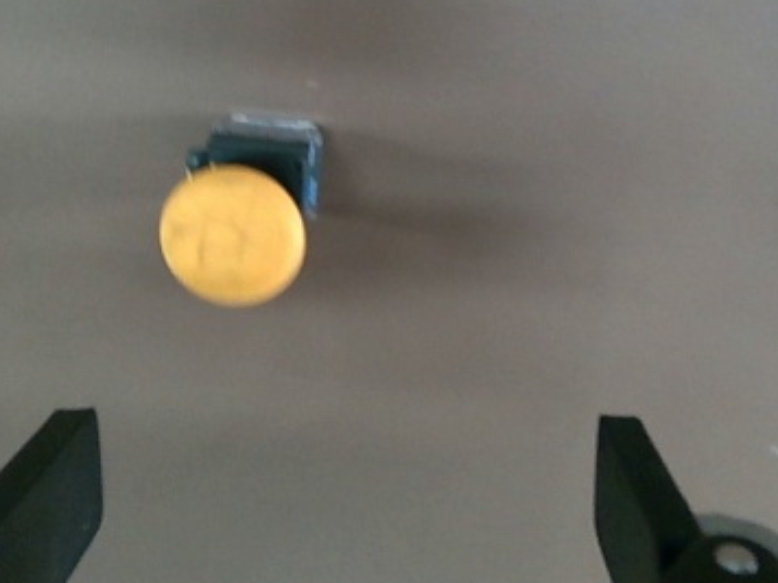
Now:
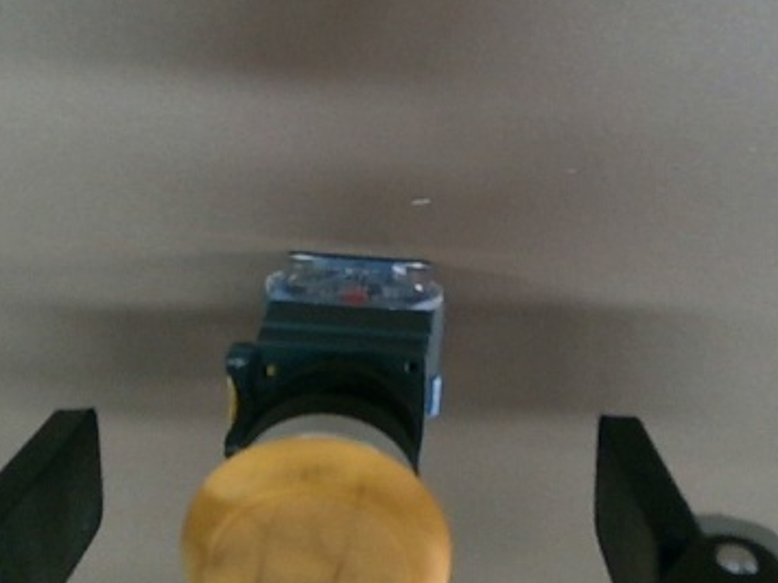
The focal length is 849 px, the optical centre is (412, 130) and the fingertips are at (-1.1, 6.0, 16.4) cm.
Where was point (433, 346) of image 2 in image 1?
[311, 160]
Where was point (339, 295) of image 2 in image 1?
[257, 134]
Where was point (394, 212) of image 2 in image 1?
[295, 90]
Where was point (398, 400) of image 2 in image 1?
[287, 178]
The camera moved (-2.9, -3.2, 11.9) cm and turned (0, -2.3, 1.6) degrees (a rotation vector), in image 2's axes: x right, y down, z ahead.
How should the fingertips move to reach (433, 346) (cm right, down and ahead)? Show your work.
Same point in image 1: (311, 160)
Lens distortion: small
Corrected for the turn = (311, 160) rotated by (0, 2.3, -1.6) degrees = (346, 162)
Disparity in y = 162 - 346 = -184 px
Pixels from centre = 162 - 130 = 32 px
Depth = (focal length * move down - pixels from centre * move ahead) / disparity = (849 * (-3.2) - 32 * 11.9) / (-184) = (-2716.8 - 380.8) / (-184) = -3097.6 / (-184) = 16.8 cm
Right of the camera = (x - centre x) * depth / focal length = (433 - 412) * 16.8 / 849 = 0.4 cm
Down from the camera = (y - centre y) * depth / focal length = (346 - 130) * 16.8 / 849 = 4.3 cm
Offset = (right, down, depth) - fingertips = (0.4, 4.3, 16.8) - (-1.1, 6.0, 16.4) = (1.5, -1.7, 0.4) cm
Is that point where the fingertips would close? maybe
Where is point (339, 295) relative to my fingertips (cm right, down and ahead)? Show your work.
Same point in image 1: (257, 134)
Lens distortion: small
Corrected for the turn = (257, 134) rotated by (0, 2.3, -1.6) degrees = (292, 138)
Disparity in y = 138 - 295 = -157 px
Pixels from centre = 138 - 130 = 8 px
Depth = (focal length * move down - pixels from centre * move ahead) / disparity = (849 * (-3.2) - 8 * 11.9) / (-157) = (-2716.8 - 95.2) / (-157) = -2812 / (-157) = 17.9 cm
Right of the camera = (x - centre x) * depth / focal length = (339 - 412) * 17.9 / 849 = -1.5 cm
Down from the camera = (y - centre y) * depth / focal length = (295 - 130) * 17.9 / 849 = 3.5 cm
Offset = (right, down, depth) - fingertips = (-1.5, 3.5, 17.9) - (-1.1, 6.0, 16.4) = (-0.4, -2.5, 1.5) cm
Is that point where the fingertips would close? no
